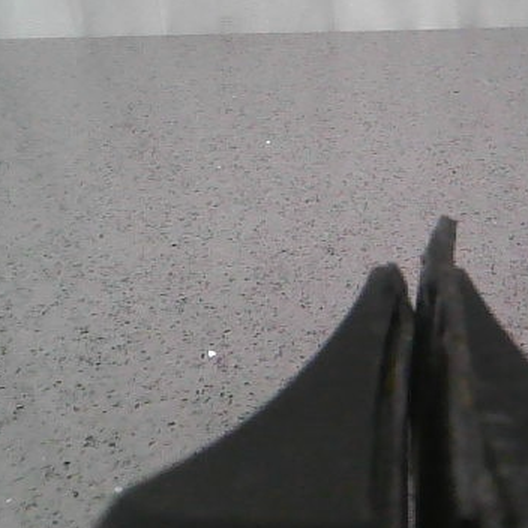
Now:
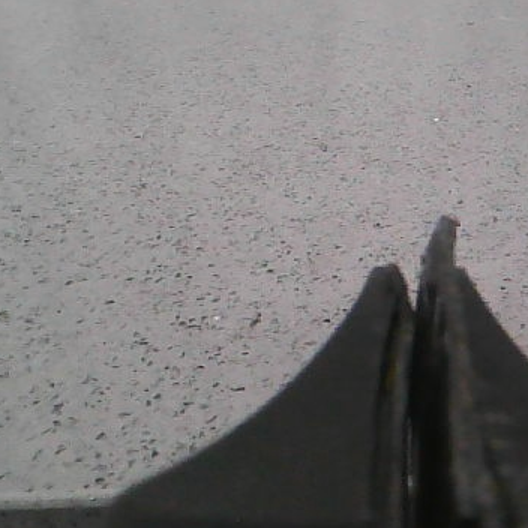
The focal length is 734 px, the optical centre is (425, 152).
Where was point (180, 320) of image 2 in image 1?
hidden
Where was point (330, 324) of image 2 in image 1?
hidden
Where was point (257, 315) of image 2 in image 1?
hidden
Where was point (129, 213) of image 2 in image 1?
[176, 331]
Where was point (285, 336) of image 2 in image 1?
hidden
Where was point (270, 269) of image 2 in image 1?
hidden
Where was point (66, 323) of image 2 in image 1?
[140, 446]
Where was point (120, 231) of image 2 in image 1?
[171, 351]
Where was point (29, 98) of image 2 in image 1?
[75, 203]
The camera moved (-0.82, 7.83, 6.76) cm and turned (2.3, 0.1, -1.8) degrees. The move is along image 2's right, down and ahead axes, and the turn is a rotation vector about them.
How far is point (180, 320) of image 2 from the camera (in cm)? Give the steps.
Same point in image 1: hidden, so can't triangulate
Estimated depth ≈ 24.7 cm
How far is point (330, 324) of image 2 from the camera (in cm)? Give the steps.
Same point in image 1: hidden, so can't triangulate
Estimated depth ≈ 25.5 cm
